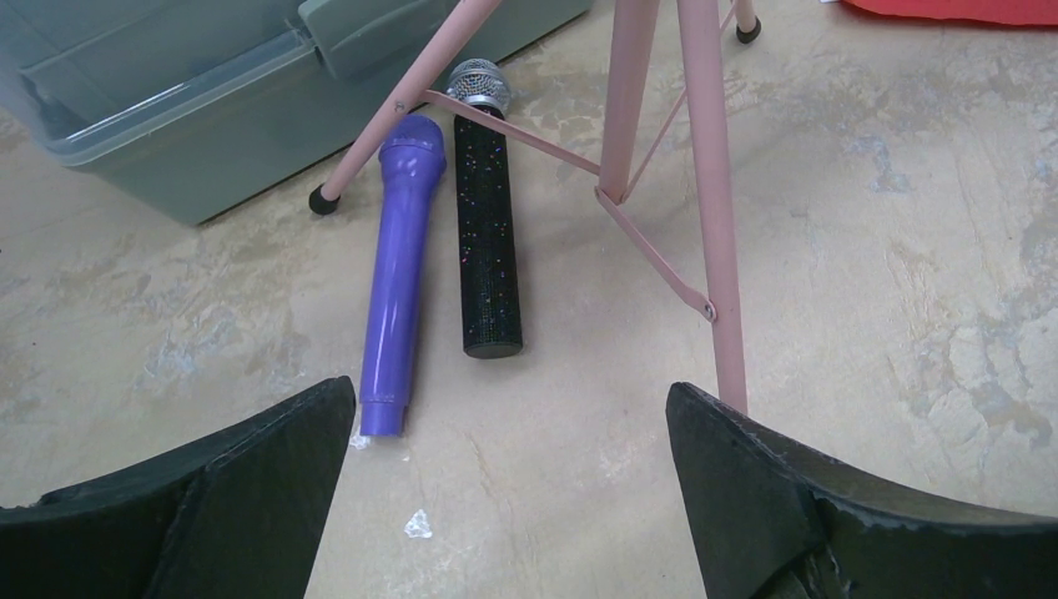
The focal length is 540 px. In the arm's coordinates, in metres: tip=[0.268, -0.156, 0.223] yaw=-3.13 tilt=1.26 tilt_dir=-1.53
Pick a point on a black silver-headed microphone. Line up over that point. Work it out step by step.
Black silver-headed microphone: at (479, 87)
Where the gripper would land: (546, 478)
Offset right in the picture ≈ -0.047 m
Offset up in the picture ≈ 0.273 m
Picture right, in the arm's axes = (cos(yaw), sin(yaw)) = (cos(-3.13), sin(-3.13)) = (-1.000, -0.012)
Picture up, in the arm's axes = (-sin(yaw), cos(yaw)) = (0.012, -1.000)
Move = offset right × picture right + offset up × picture up = -0.047 × (-1.000, -0.012) + 0.273 × (0.012, -1.000) = (0.050, -0.272) m
Target = tip + move = (0.268, -0.156) + (0.050, -0.272) = (0.318, -0.428) m
Length of the move = √(0.050² + (-0.272)²) = 0.277 m
Already lined up (within 0.02 m)? 0.277 ≥ 0.02, so no
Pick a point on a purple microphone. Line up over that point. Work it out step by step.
Purple microphone: at (413, 146)
Where the gripper would land: (546, 478)
Offset right in the picture ≈ -0.092 m
Offset up in the picture ≈ 0.221 m
Picture right, in the arm's axes = (cos(yaw), sin(yaw)) = (cos(-3.13), sin(-3.13)) = (-1.000, -0.012)
Picture up, in the arm's axes = (-sin(yaw), cos(yaw)) = (0.012, -1.000)
Move = offset right × picture right + offset up × picture up = -0.092 × (-1.000, -0.012) + 0.221 × (0.012, -1.000) = (0.095, -0.220) m
Target = tip + move = (0.268, -0.156) + (0.095, -0.220) = (0.363, -0.376) m
Length of the move = √(0.095² + (-0.220)²) = 0.240 m
Already lined up (within 0.02 m)? 0.240 ≥ 0.02, so no
